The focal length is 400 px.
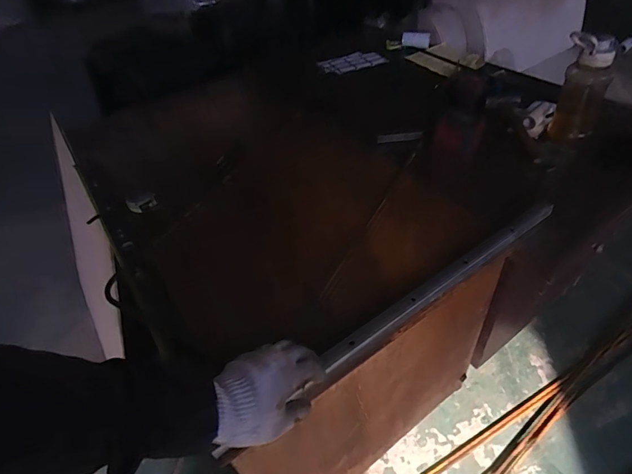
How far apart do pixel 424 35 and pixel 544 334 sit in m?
1.217

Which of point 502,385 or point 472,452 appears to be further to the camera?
point 502,385

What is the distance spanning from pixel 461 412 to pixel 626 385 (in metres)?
0.550

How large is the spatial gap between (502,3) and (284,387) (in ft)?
5.598

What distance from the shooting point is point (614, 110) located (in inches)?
40.45

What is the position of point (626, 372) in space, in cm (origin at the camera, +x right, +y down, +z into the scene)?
(104.0, 45.4, 132.5)

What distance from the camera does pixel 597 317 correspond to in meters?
1.527

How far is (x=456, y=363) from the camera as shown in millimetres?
1041

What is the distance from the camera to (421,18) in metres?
1.574

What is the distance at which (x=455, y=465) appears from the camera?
3.880 feet

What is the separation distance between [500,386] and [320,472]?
2.551 ft

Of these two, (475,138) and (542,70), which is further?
(542,70)

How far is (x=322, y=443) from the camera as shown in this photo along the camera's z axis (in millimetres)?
753

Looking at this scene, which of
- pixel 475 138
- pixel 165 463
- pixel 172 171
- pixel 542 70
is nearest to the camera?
pixel 475 138

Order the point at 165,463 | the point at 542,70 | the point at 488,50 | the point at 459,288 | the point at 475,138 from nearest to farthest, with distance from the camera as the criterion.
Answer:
1. the point at 459,288
2. the point at 475,138
3. the point at 165,463
4. the point at 488,50
5. the point at 542,70

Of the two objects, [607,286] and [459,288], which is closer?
[459,288]

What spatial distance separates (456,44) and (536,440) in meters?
1.405

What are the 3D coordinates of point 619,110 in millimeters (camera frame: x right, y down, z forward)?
(801, -334, 1029)

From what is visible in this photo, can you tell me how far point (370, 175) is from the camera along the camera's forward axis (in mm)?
1069

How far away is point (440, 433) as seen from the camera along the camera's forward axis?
125.3cm

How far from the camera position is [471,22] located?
1525mm

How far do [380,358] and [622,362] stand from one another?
1181 mm

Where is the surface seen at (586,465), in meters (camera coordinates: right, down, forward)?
(0.785, 0.664, 1.159)
